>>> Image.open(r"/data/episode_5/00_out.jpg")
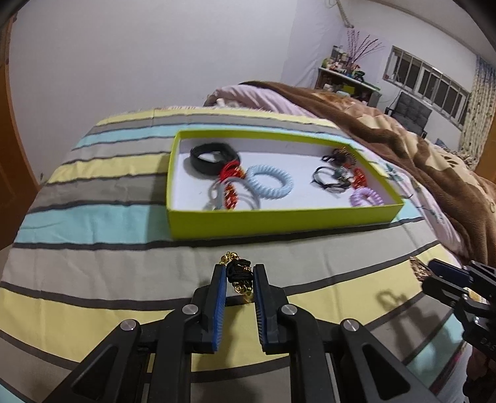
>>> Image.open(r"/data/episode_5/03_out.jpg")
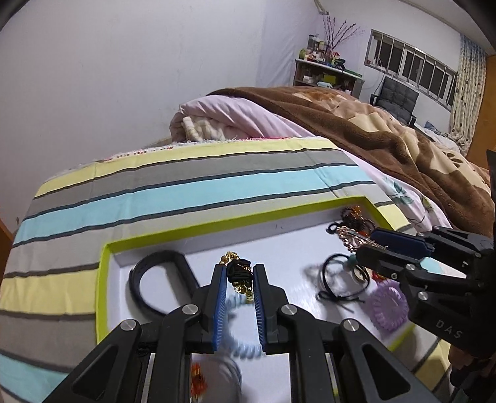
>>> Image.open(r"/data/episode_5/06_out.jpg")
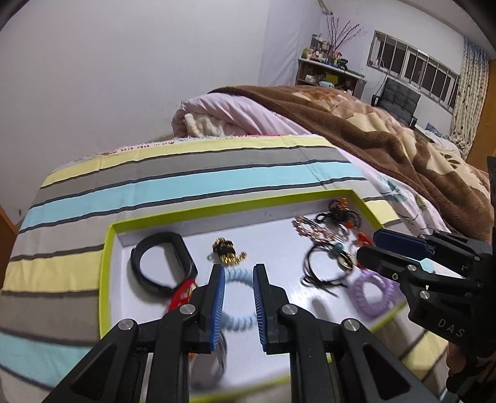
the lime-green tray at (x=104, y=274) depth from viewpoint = 124 mm
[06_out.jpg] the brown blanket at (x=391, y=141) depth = 550 mm
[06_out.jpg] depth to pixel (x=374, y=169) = 450 mm
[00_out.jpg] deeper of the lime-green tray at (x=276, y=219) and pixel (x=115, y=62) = pixel (x=115, y=62)
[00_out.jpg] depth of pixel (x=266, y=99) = 623 mm
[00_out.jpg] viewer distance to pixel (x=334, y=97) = 947 mm
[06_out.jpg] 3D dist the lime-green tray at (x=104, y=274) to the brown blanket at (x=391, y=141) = 788 mm
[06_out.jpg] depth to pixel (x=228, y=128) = 561 mm
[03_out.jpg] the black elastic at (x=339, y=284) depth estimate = 166 mm
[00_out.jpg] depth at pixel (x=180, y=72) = 1063 mm
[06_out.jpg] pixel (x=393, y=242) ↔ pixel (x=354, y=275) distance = 60 mm
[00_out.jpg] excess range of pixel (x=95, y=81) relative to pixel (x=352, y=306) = 591 mm
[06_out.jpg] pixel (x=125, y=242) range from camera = 170 mm
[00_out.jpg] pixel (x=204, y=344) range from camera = 60 mm
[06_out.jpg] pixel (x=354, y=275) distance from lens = 183 mm
